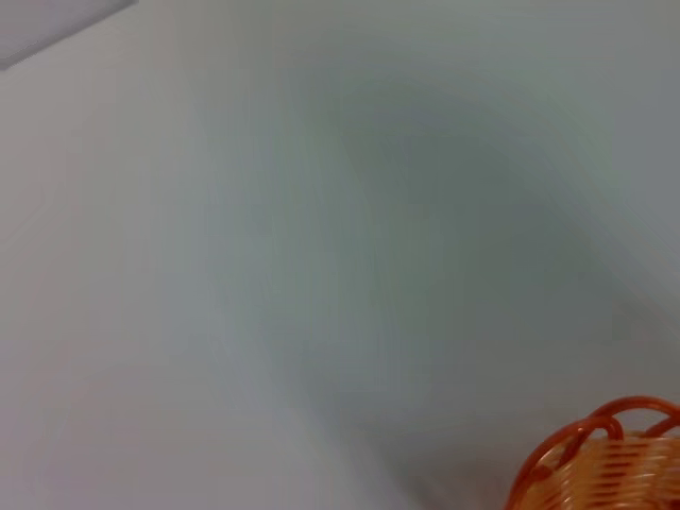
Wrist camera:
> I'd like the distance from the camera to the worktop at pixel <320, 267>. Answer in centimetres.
The camera is 25.4cm from the worktop at pixel <320, 267>.
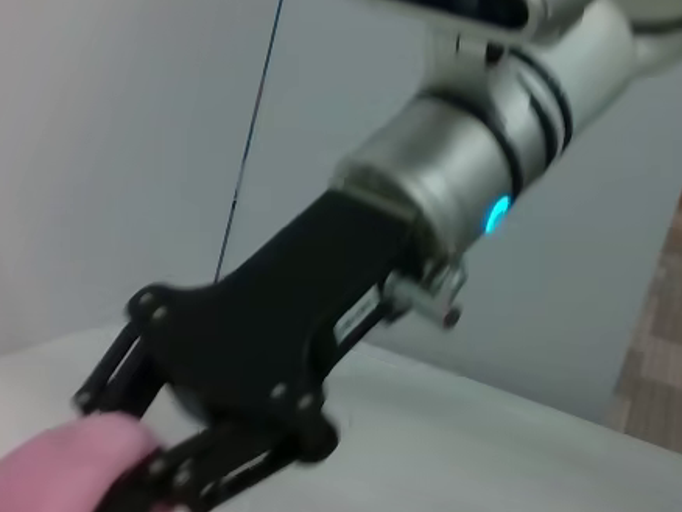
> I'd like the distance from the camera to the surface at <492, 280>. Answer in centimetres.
The camera is 84.7cm from the surface at <492, 280>.
